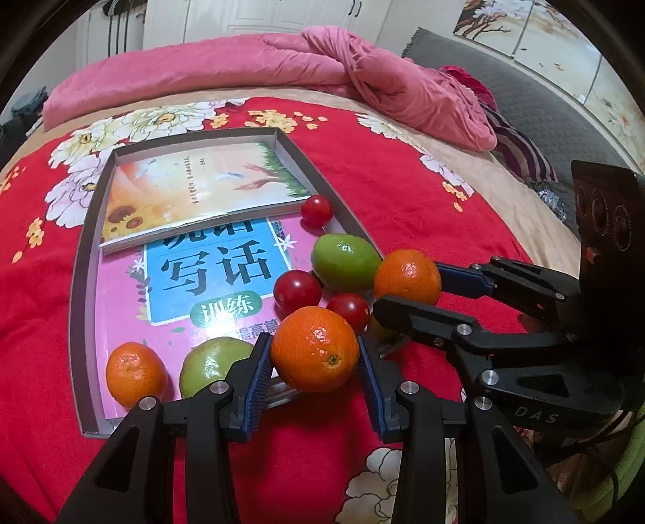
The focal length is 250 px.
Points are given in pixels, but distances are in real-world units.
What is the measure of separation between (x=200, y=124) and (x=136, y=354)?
0.35 meters

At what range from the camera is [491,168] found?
0.60 meters

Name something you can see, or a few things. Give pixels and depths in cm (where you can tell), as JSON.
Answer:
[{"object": "shallow grey tray", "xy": [87, 258]}, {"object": "pink quilt", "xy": [282, 61]}, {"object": "red flowered blanket", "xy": [403, 194], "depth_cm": 29.8}]

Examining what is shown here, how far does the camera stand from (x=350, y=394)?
0.500 feet

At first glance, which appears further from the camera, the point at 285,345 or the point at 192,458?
the point at 285,345

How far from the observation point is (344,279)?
169 millimetres

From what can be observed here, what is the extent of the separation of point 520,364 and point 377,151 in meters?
0.36

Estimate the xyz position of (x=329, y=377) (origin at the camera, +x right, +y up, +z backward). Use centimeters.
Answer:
(0.5, -4.1, -9.4)

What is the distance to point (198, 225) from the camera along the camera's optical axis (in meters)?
0.19

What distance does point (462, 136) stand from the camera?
1.864ft

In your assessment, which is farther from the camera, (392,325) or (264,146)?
(264,146)

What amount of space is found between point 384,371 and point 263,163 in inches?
10.20

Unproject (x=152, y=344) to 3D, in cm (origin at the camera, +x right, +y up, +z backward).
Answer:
(-10.7, -4.4, -13.1)

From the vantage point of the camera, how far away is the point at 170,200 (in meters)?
0.19

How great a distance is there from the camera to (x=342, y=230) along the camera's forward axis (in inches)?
8.64

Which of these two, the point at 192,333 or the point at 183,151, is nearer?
the point at 192,333

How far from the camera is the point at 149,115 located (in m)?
0.29

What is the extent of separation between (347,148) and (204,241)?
254 millimetres
